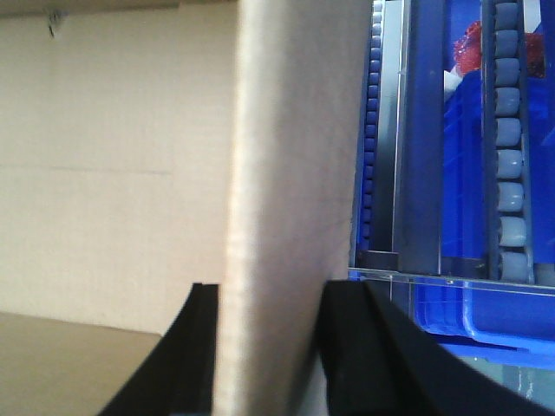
Where along the depth axis is the point at 178,333, counting from the camera?
(A) 89 mm
(B) 53 mm
(C) 32 mm
(D) 148 mm
A
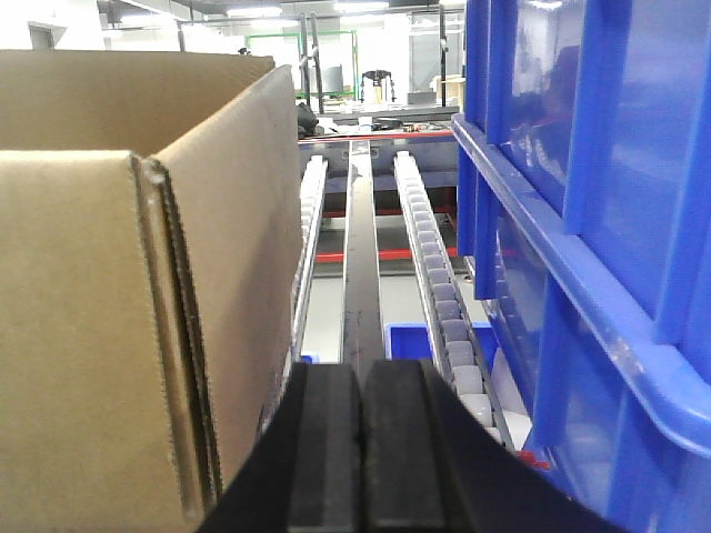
Where along the depth axis is the point at 17,446, counting from the camera?
(A) 129 mm
(B) 87 mm
(C) 191 mm
(D) 59 mm
C
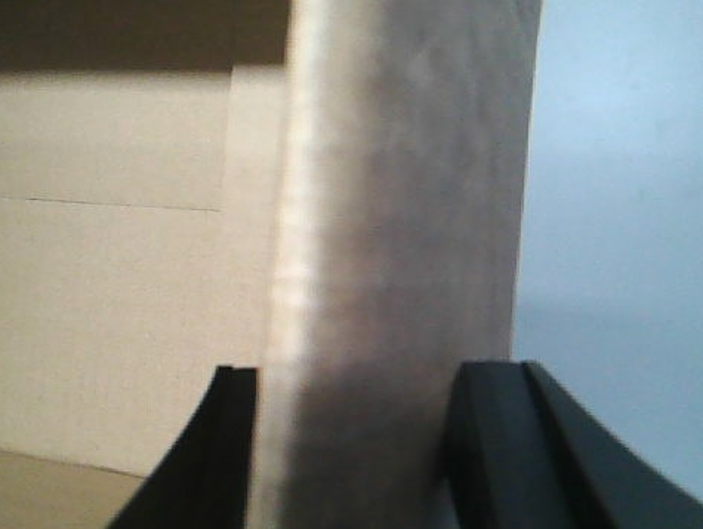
Where along the depth axis is the point at 447,150, counting from the camera?
(A) 171 mm
(B) 108 mm
B
